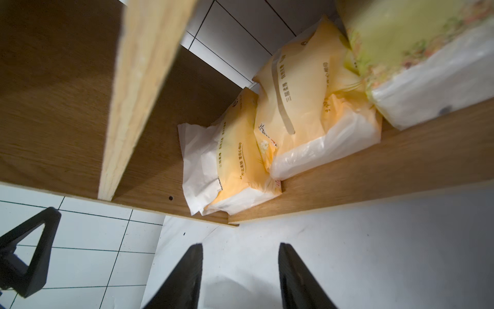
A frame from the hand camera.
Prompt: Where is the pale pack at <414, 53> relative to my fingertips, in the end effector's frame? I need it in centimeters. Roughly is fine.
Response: Right by 8 cm, up by 9 cm, forward by 3 cm.

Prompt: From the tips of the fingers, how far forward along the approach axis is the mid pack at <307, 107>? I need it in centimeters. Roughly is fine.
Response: Roughly 6 cm.

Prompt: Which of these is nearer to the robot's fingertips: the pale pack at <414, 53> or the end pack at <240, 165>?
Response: The end pack.

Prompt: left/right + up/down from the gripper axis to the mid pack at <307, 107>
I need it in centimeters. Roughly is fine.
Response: Right by 5 cm, up by 6 cm.

